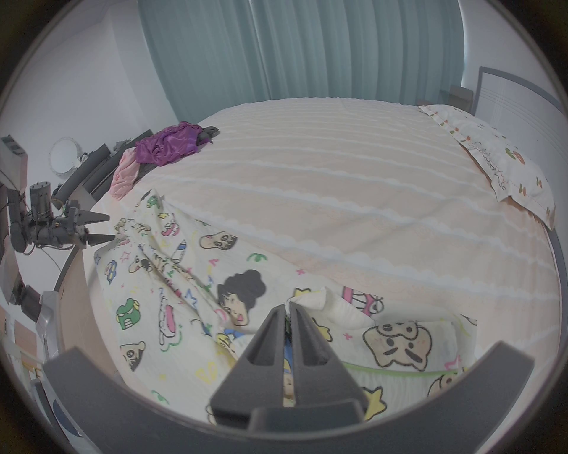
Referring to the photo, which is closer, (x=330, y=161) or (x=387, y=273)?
(x=387, y=273)

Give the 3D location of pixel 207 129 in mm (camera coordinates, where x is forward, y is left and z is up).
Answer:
(527, 317, 403)

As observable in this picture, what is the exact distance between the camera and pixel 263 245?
0.183 m

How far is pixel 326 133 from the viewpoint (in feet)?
1.199

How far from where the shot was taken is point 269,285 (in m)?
0.138

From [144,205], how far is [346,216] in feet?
1.282

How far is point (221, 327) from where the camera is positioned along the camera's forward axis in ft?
0.364

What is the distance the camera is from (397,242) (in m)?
0.151

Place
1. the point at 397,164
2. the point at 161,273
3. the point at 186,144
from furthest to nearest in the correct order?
the point at 186,144, the point at 397,164, the point at 161,273

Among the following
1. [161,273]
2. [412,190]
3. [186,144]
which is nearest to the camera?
[161,273]

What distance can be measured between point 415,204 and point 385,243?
0.095 metres

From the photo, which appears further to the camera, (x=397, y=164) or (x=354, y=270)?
(x=397, y=164)

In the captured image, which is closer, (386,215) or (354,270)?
(354,270)

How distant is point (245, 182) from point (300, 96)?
4.536ft

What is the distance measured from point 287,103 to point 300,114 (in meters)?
0.374

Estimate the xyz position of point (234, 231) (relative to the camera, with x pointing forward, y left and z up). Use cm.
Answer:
(20.3, 6.8, -0.5)

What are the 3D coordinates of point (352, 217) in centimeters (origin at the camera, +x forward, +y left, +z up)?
(18.4, -8.7, 1.3)

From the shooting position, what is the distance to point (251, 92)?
119.9 cm

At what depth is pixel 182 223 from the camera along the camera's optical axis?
20.1cm

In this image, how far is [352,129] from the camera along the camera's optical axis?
1.205 feet

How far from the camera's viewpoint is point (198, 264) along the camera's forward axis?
0.168 m

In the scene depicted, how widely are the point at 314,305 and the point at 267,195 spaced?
0.177 meters

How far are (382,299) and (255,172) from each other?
0.282 meters
